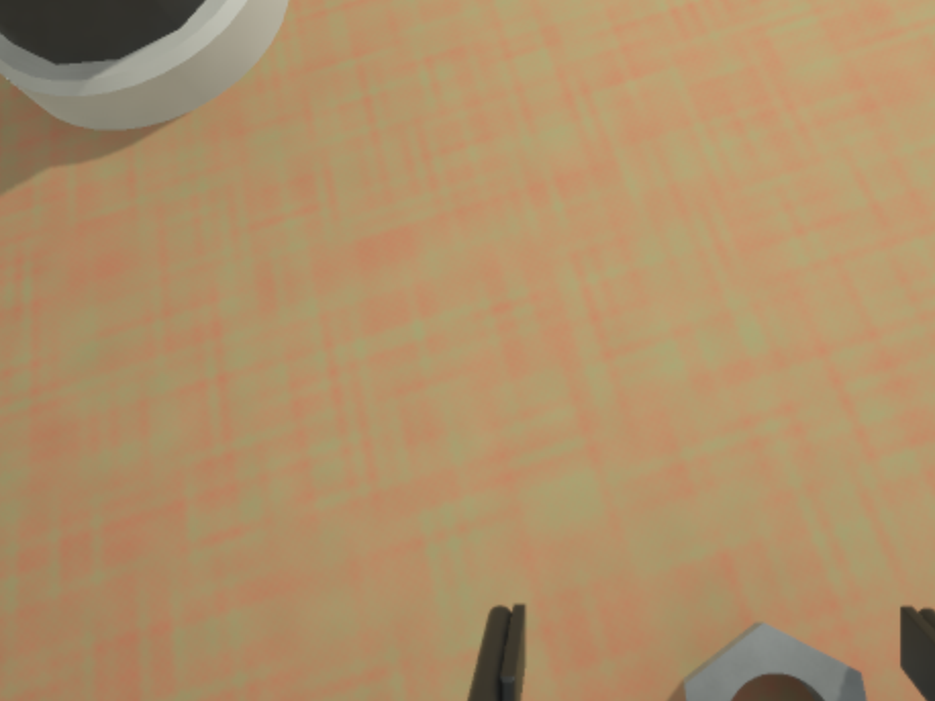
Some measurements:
Tell me whether the jaws would still fall short of the nut near column 776, row 657 once pushed 2 cm along their axis.
no
how to center the jaws on the nut near column 776, row 657? left or right, up or down, how much
right 1.3 cm, down 0.8 cm
how far is point column 529, row 301 in front of gripper along the direction its pointing
6.2 cm
Looking at the image, is point column 625, row 119 situated on the gripper's left or right?
left
Tell me the along-axis distance from the gripper's tips to point column 625, row 119.
8.2 cm
